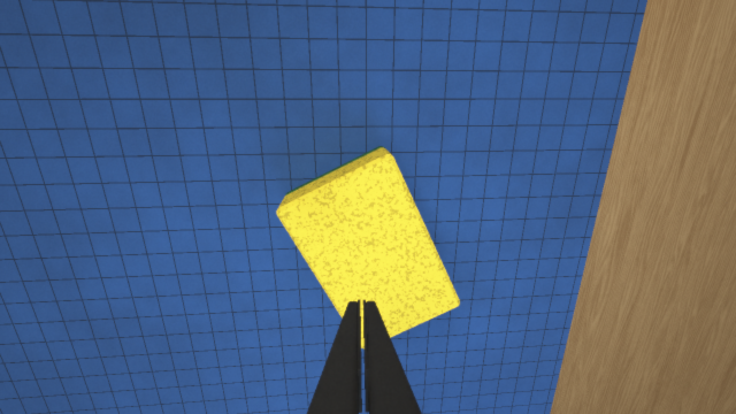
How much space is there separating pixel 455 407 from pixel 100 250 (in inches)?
11.15

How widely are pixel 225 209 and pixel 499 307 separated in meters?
0.202

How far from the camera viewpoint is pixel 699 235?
4.239 feet

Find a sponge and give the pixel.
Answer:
(369,242)

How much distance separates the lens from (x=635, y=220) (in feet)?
4.082

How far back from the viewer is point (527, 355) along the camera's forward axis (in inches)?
10.04

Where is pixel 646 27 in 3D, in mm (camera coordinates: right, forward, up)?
(888, 1025, 573)

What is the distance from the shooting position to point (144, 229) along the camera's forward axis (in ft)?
0.644

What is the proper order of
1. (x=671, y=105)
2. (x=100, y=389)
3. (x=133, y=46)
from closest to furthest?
1. (x=133, y=46)
2. (x=100, y=389)
3. (x=671, y=105)

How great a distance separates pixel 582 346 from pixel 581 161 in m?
1.598

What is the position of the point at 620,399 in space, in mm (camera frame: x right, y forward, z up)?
(1216, 1550, -928)

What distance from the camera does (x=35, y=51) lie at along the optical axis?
163mm

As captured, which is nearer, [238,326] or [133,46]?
[133,46]

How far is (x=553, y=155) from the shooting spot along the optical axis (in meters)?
0.205

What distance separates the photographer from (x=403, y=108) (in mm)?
187

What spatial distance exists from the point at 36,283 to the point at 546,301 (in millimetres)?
344

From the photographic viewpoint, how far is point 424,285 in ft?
0.614

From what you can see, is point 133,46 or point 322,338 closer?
point 133,46
